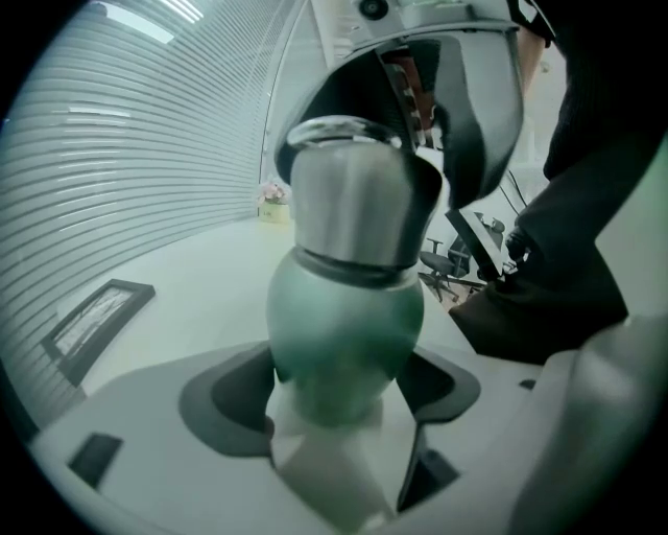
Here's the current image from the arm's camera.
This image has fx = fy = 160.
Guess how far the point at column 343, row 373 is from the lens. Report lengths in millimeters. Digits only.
63
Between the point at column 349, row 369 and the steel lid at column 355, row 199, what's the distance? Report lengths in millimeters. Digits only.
69
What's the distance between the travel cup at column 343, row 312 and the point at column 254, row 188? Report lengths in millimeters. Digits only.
784
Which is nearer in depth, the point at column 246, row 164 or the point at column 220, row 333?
point at column 220, row 333
